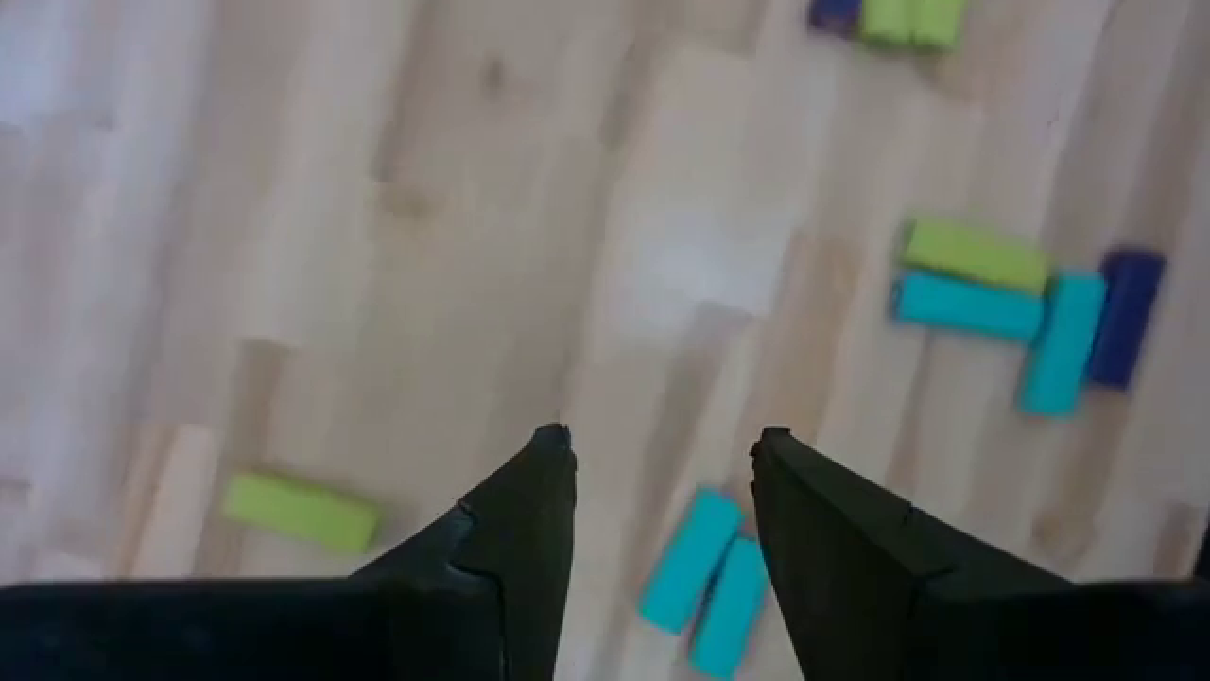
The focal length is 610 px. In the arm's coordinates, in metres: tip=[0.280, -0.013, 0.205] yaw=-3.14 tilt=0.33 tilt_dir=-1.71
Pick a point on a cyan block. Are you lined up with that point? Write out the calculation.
Cyan block: at (708, 530)
Going straight down, the gripper lands at: (611, 374)
Offset right in the image ≈ 0.051 m
Offset up in the image ≈ -0.081 m
Image right, in the arm's axes = (cos(yaw), sin(yaw)) = (cos(-3.14), sin(-3.14)) = (-1.000, -0.002)
Image up, in the arm's axes = (-sin(yaw), cos(yaw)) = (0.002, -1.000)
Move = offset right * image right + offset up * image up = 0.051 * (-1.000, -0.002) + (-0.081) * (0.002, -1.000) = (-0.051, 0.081) m
New position = tip + move = (0.280, -0.013) + (-0.051, 0.081) = (0.229, 0.068) m
Distance to move = sqrt((-0.051)^2 + 0.081^2) = 0.096 m
Lined up (within 0.02 m)? 0.096 >= 0.02, so no
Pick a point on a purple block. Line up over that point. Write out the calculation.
Purple block: at (1131, 267)
Going straight down, the gripper lands at: (611, 374)
Offset right in the image ≈ 0.276 m
Offset up in the image ≈ 0.058 m
Image right, in the arm's axes = (cos(yaw), sin(yaw)) = (cos(-3.14), sin(-3.14)) = (-1.000, -0.002)
Image up, in the arm's axes = (-sin(yaw), cos(yaw)) = (0.002, -1.000)
Move = offset right * image right + offset up * image up = 0.276 * (-1.000, -0.002) + 0.058 * (0.002, -1.000) = (-0.276, -0.059) m
New position = tip + move = (0.280, -0.013) + (-0.276, -0.059) = (0.004, -0.072) m
Distance to move = sqrt((-0.276)^2 + (-0.059)^2) = 0.282 m
Lined up already (within 0.02 m)? 0.282 >= 0.02, so no
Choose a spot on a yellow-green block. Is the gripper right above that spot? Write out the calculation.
Yellow-green block: at (295, 509)
Going straight down, the gripper lands at: (611, 374)
Offset right in the image ≈ -0.164 m
Offset up in the image ≈ -0.070 m
Image right, in the arm's axes = (cos(yaw), sin(yaw)) = (cos(-3.14), sin(-3.14)) = (-1.000, -0.002)
Image up, in the arm's axes = (-sin(yaw), cos(yaw)) = (0.002, -1.000)
Move = offset right * image right + offset up * image up = -0.164 * (-1.000, -0.002) + (-0.070) * (0.002, -1.000) = (0.164, 0.070) m
New position = tip + move = (0.280, -0.013) + (0.164, 0.070) = (0.444, 0.057) m
Distance to move = sqrt(0.164^2 + 0.070^2) = 0.178 m
Lined up (within 0.02 m)? 0.178 >= 0.02, so no
